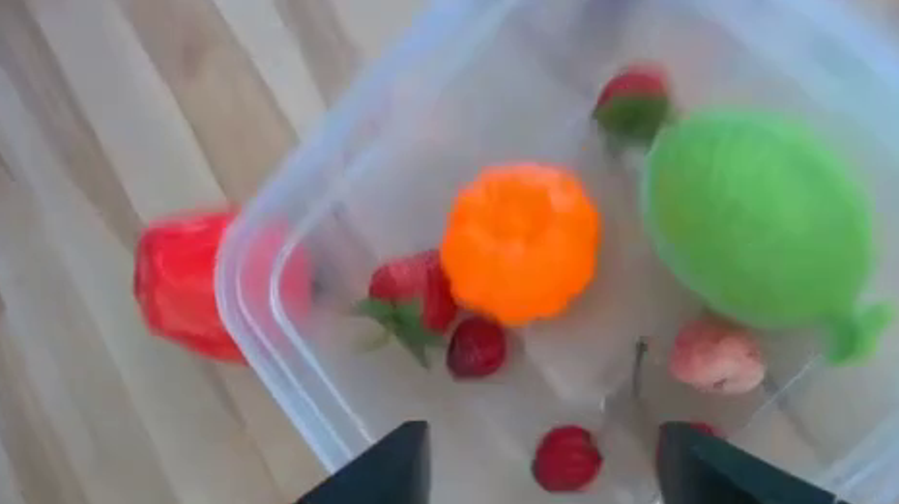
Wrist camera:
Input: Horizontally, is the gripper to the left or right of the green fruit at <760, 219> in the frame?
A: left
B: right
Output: A: left
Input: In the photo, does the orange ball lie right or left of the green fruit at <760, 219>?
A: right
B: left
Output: B: left
